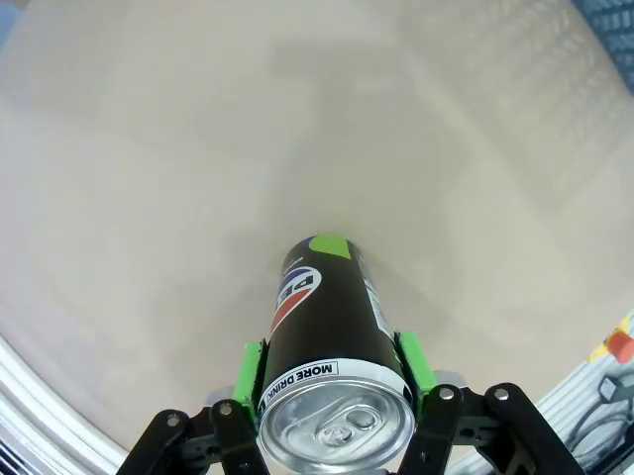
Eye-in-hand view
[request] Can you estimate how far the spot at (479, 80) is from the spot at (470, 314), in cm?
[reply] 17.1 cm
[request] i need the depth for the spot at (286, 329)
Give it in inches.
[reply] Depth: 5.3 in.
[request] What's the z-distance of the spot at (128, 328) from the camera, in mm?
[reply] It's about 259 mm away.
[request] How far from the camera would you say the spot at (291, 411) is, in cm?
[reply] That's 10.4 cm.
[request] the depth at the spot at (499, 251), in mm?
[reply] 241 mm from the camera.
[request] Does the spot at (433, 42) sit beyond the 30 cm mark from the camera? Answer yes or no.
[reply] no
